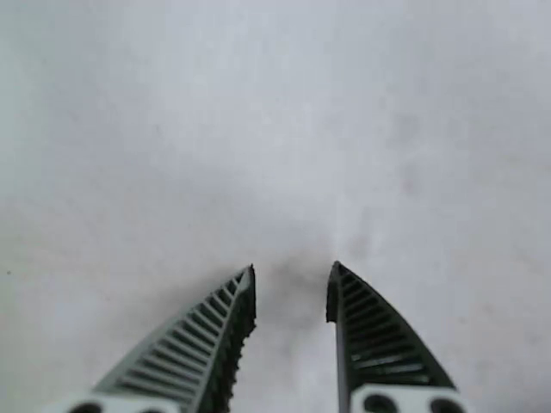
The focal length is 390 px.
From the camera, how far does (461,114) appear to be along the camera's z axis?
5.03 inches

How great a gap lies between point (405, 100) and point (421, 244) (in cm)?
4.8

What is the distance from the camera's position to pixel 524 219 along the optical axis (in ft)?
0.422

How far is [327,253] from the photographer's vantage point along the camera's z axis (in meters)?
0.130

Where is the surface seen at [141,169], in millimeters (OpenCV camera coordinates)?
(-45, -12, 130)

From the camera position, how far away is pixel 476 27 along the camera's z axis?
0.416ft

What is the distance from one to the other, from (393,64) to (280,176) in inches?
2.05

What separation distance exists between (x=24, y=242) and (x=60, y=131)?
3.9 cm

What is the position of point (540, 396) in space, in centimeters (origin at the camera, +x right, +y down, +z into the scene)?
(9.0, 6.4, 13.1)

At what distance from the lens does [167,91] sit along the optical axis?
0.423 feet

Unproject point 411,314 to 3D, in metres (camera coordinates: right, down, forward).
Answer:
(0.046, 0.036, 0.131)

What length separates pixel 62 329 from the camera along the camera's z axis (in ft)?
0.434

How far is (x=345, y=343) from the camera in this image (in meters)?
0.088

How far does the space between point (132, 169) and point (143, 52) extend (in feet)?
0.127

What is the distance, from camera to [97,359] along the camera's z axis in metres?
0.132

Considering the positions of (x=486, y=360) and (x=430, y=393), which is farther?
(x=486, y=360)

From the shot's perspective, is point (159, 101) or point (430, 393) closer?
point (430, 393)

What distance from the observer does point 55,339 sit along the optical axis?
13.2cm

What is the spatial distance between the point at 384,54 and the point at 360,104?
1.8 centimetres

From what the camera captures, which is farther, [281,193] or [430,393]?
[281,193]

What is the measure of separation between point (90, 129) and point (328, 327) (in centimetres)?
10.3
